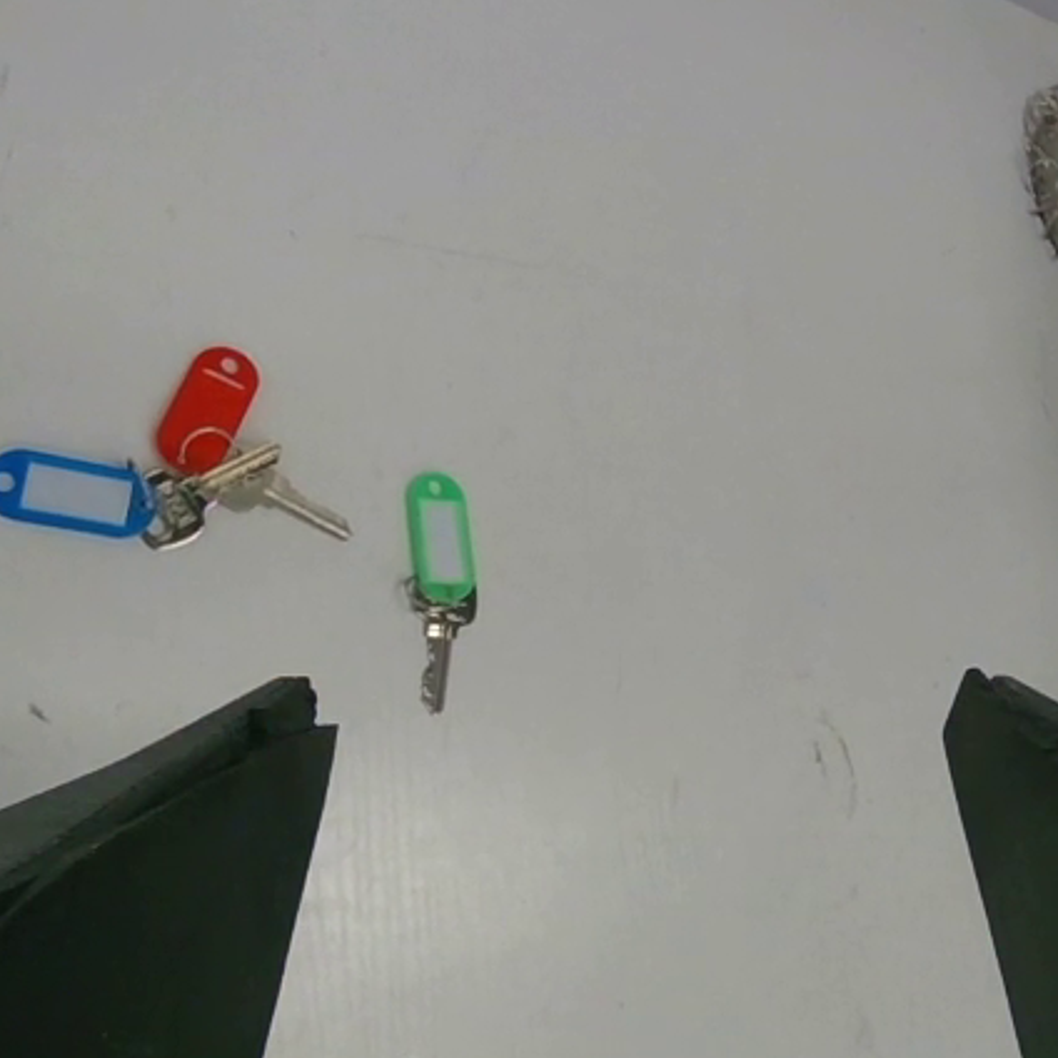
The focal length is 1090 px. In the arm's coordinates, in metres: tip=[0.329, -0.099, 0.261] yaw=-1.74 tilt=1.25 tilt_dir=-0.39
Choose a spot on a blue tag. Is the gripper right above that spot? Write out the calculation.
Blue tag: pixel (63, 492)
Going straight down, the gripper lands at: (231, 811)
Error right in the image ~ -0.062 m
Error up in the image ~ 0.091 m
Image right, in the arm's axes = (cos(yaw), sin(yaw)) = (cos(-1.74), sin(-1.74)) = (-0.168, -0.986)
Image up, in the arm's axes = (-sin(yaw), cos(yaw)) = (0.986, -0.168)
Move = error right * image right + error up * image up = -0.062 * (-0.168, -0.986) + 0.091 * (0.986, -0.168) = (0.100, 0.046) m
Target = tip + move = (0.329, -0.099) + (0.100, 0.046) = (0.429, -0.053) m
Distance to move = sqrt(0.100**2 + 0.046**2) = 0.110 m
Lined up (within 0.02 m)? 0.110 >= 0.02, so no
